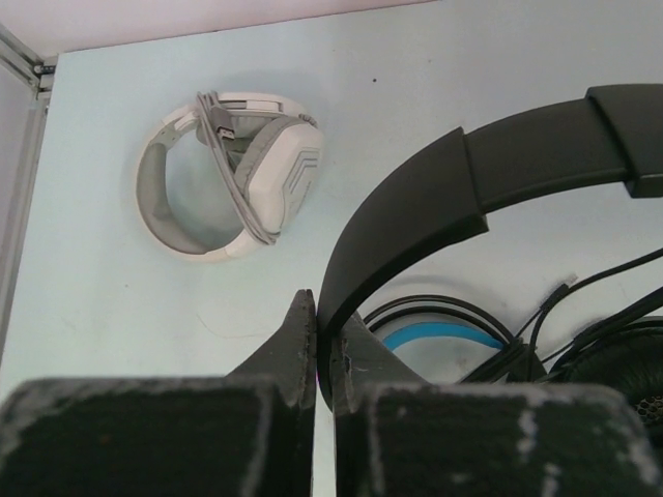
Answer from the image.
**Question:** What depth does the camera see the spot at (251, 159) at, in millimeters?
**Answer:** 409 millimeters

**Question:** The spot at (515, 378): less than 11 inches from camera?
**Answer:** no

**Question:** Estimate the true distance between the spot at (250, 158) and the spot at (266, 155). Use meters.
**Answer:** 0.016 meters

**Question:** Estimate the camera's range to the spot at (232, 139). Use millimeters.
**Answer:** 405 millimeters

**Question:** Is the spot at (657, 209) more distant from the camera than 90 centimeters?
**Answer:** no

